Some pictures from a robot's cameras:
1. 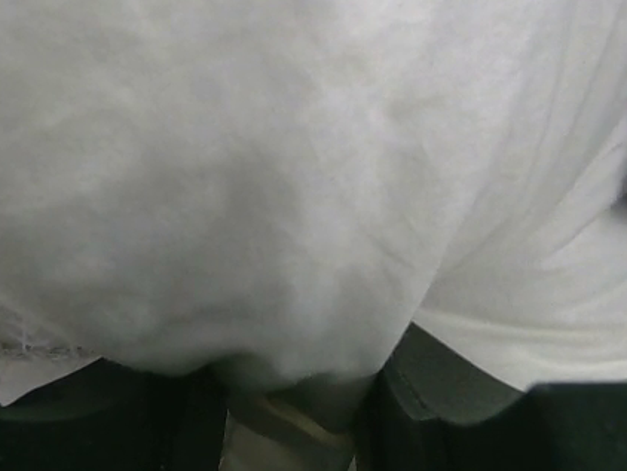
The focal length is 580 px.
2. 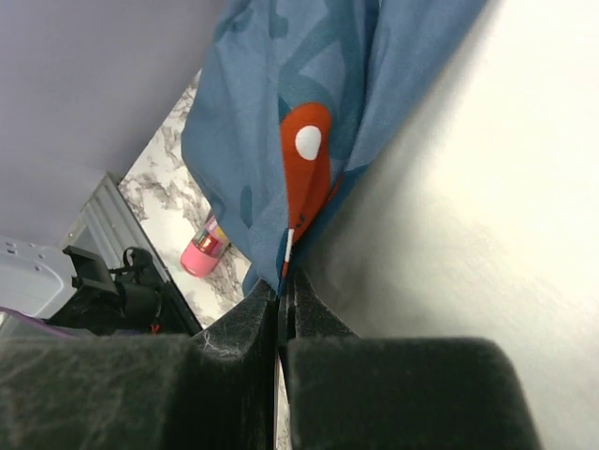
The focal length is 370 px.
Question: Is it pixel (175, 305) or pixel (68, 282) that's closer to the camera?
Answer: Pixel (68, 282)

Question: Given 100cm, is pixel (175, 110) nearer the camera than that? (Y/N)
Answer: Y

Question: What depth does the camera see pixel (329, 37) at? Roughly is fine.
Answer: 13cm

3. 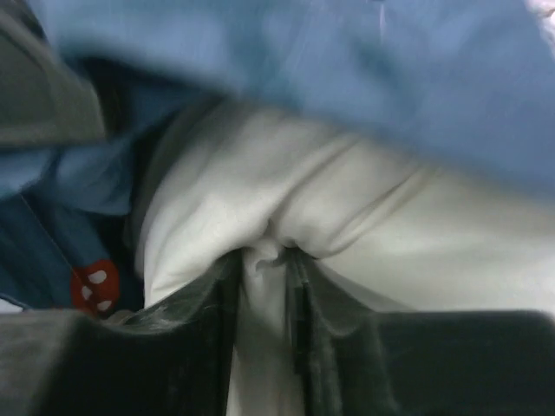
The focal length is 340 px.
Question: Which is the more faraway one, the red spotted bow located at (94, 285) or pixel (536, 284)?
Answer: The red spotted bow located at (94, 285)

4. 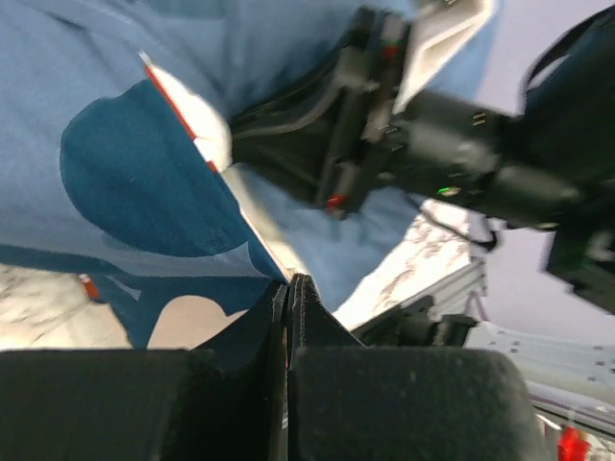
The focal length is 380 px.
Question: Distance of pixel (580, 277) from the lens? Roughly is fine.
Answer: 19cm

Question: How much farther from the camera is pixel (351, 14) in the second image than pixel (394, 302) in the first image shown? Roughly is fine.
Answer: 4cm

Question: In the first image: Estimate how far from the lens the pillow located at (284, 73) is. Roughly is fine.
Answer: 8cm

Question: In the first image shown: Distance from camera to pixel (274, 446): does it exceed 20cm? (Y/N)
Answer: N

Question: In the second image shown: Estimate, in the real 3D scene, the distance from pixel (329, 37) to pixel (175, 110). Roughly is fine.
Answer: 55cm

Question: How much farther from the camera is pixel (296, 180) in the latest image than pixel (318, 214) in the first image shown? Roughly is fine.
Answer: 14cm

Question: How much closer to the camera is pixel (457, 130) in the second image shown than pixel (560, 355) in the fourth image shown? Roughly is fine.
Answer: 28cm

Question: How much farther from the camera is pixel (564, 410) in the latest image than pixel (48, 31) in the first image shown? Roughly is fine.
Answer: 64cm

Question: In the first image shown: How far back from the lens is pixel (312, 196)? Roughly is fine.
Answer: 8cm

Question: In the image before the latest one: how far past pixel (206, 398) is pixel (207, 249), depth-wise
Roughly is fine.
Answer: 6cm

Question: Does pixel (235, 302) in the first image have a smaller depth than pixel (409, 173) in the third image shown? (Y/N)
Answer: Y

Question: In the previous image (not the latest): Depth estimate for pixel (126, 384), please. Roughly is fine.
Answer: 4cm

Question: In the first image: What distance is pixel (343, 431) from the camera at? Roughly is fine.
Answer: 10cm

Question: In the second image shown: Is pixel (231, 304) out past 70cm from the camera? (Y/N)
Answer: N

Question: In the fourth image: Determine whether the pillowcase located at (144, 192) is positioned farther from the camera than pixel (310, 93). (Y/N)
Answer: N

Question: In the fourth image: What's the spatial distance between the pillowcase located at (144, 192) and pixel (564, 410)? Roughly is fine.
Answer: 86cm

